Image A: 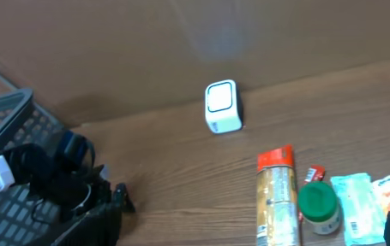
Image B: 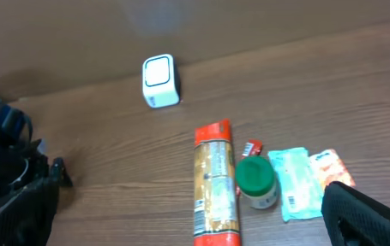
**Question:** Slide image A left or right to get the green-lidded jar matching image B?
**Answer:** Left.

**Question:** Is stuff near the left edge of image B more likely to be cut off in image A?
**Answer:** No.

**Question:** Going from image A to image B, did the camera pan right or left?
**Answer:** Right.

